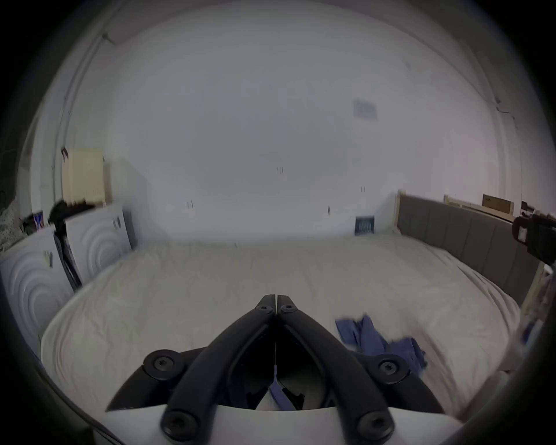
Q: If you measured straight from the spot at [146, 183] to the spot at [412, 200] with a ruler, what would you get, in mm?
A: roughly 1971 mm
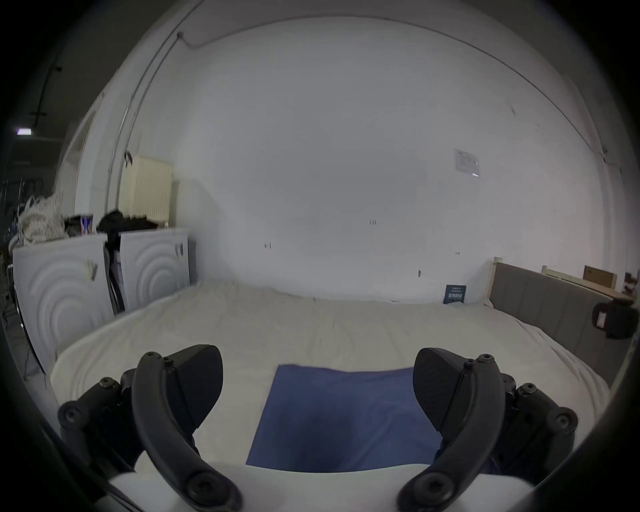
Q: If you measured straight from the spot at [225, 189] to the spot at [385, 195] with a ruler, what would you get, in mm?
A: roughly 1074 mm
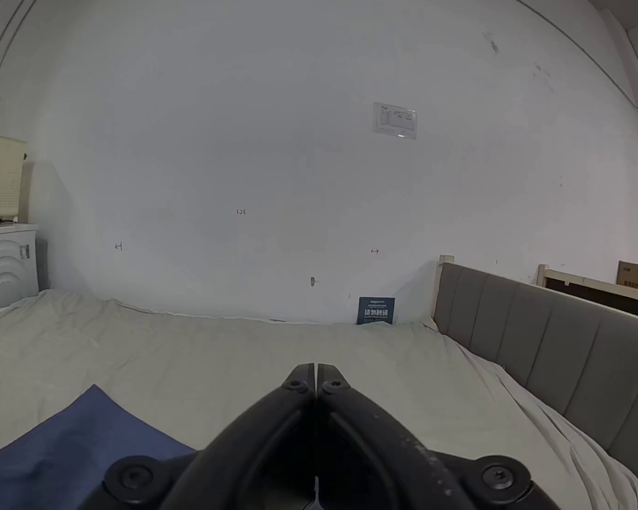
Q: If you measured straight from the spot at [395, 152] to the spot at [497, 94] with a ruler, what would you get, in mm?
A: roughly 880 mm
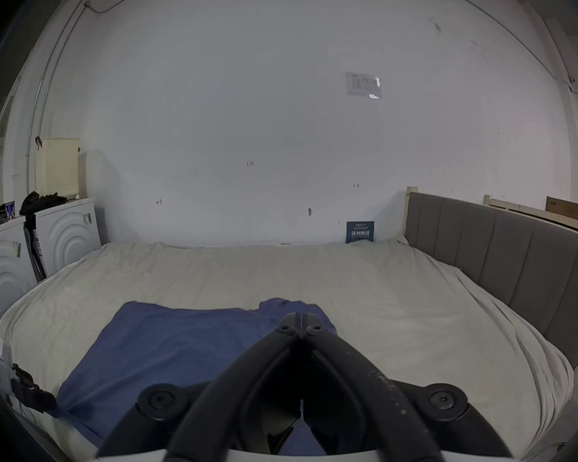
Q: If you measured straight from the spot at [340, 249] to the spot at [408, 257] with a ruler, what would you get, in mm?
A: roughly 346 mm
